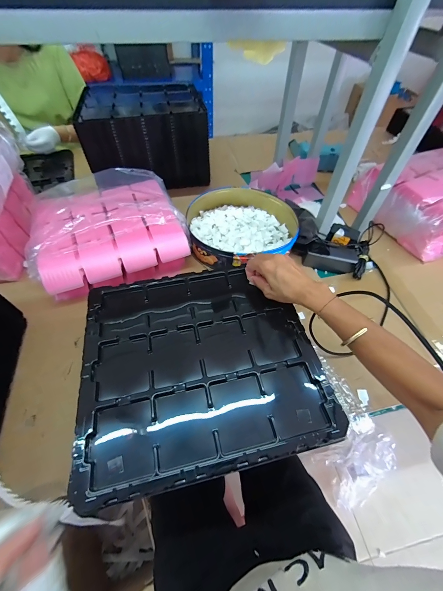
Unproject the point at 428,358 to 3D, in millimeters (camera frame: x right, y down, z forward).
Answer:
(450, 137, 538)

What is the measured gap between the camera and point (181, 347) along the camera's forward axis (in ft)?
1.379

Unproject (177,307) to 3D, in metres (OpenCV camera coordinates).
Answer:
(-0.082, 0.023, 0.463)

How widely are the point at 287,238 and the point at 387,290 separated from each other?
289 millimetres

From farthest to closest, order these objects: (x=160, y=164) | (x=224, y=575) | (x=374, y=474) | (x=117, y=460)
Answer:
(x=374, y=474) → (x=160, y=164) → (x=224, y=575) → (x=117, y=460)

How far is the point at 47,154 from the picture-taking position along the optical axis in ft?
3.264

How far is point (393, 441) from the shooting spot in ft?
3.212

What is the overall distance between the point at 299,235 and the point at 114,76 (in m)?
2.172

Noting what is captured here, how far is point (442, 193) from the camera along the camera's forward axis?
618mm

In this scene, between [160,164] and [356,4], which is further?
[160,164]

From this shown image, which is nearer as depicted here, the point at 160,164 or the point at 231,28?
the point at 231,28

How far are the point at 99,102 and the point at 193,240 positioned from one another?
1.817 feet

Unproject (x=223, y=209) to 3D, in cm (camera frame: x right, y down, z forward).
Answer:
(0.8, -26.8, 77.0)

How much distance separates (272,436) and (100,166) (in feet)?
2.766

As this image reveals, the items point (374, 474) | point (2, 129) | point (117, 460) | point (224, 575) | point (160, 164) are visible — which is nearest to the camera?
point (117, 460)

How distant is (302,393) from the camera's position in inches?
15.18

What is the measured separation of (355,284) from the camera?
2.077ft

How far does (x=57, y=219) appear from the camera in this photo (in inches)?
22.86

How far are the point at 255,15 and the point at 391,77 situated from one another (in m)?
0.240

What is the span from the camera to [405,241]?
2.251 feet

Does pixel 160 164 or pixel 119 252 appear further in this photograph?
pixel 160 164

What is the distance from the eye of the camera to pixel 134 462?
32.3 centimetres

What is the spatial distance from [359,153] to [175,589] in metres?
0.866
